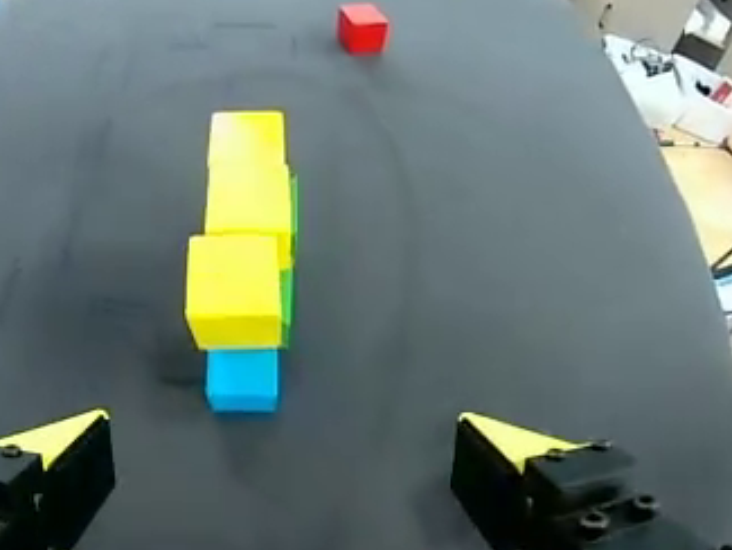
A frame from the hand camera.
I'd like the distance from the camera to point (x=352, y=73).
13.6 inches
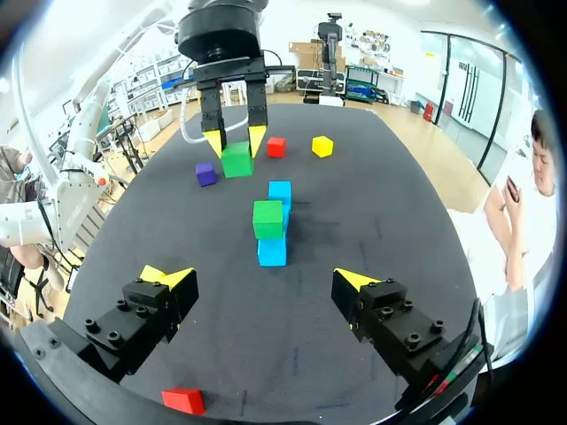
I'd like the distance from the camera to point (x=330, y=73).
75.6 inches
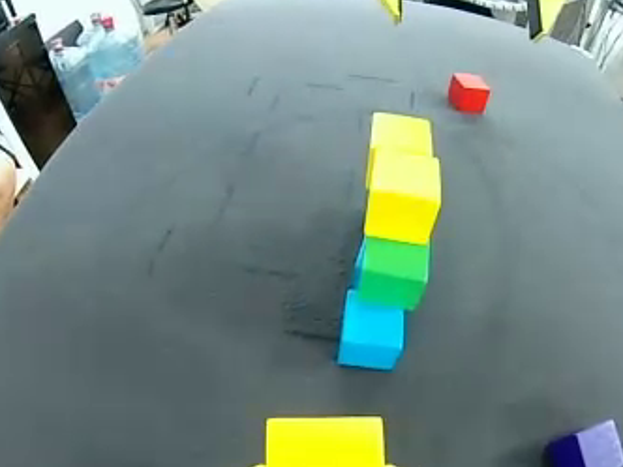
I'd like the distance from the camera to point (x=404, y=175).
6.7 inches
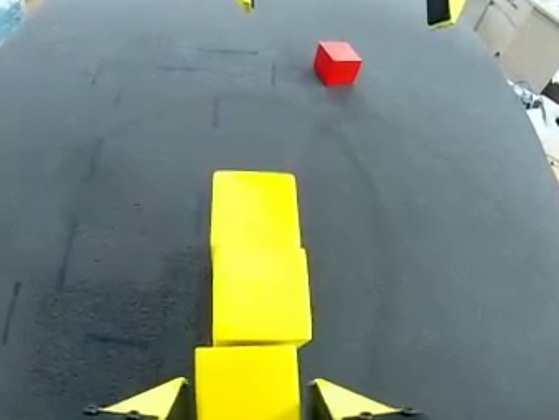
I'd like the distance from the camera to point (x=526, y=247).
10.0 inches
